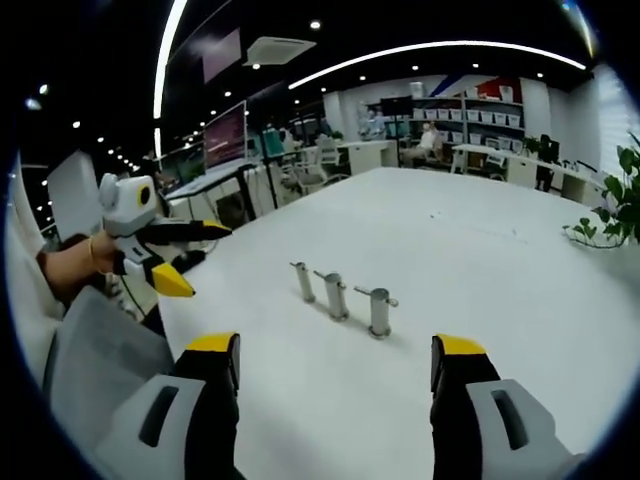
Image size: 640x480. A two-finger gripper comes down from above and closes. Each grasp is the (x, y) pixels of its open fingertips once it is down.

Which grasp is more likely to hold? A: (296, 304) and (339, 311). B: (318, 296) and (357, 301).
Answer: B

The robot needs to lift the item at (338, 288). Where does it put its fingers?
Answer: [[322, 311], [349, 284]]

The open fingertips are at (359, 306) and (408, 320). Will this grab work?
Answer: Yes

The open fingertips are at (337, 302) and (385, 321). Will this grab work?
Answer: No

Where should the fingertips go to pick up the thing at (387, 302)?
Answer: [[360, 303], [406, 326]]

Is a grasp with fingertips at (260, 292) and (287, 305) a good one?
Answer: No

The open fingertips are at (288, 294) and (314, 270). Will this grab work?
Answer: Yes

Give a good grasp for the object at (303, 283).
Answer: [[290, 292], [316, 272]]

